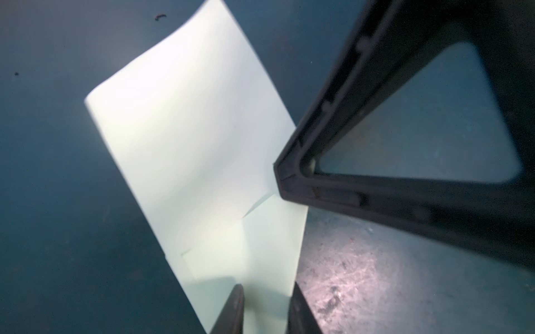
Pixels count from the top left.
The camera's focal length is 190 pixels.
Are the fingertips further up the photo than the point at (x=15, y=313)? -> yes
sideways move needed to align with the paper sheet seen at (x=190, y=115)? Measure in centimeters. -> 5.0 centimeters to the left
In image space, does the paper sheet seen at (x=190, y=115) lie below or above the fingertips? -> above
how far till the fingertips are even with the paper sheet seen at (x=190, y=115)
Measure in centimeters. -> around 7.4 centimeters
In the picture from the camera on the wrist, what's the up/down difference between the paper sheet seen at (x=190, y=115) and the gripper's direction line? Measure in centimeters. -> 6.4 centimeters up
